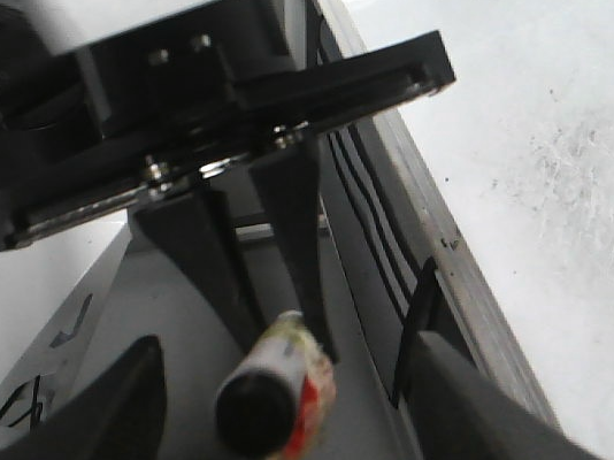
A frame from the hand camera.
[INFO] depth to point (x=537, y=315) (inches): 10.8
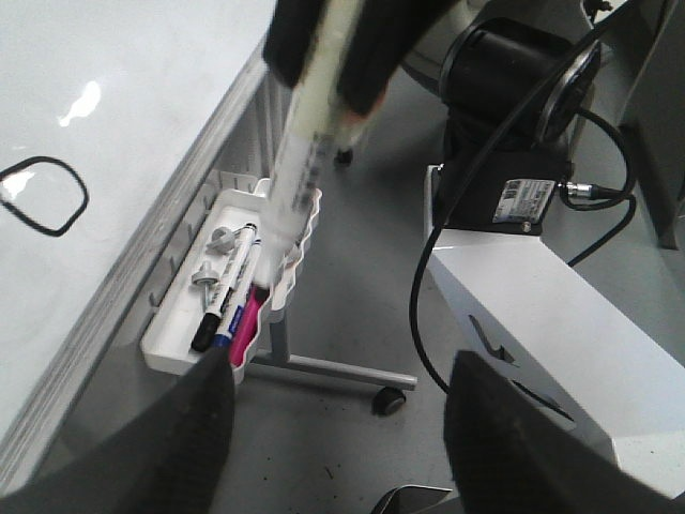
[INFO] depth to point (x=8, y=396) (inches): 9.2
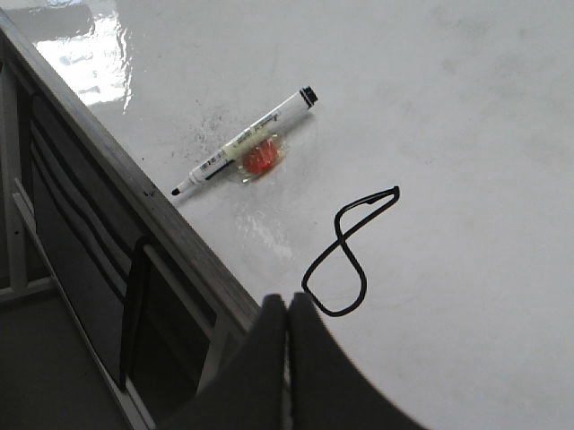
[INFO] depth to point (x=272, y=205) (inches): 13.1
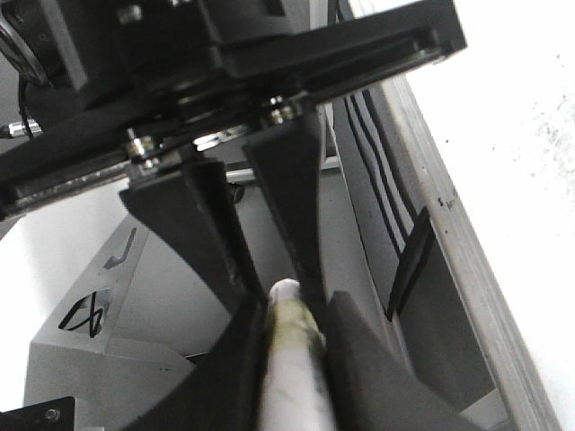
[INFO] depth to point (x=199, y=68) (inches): 4.1
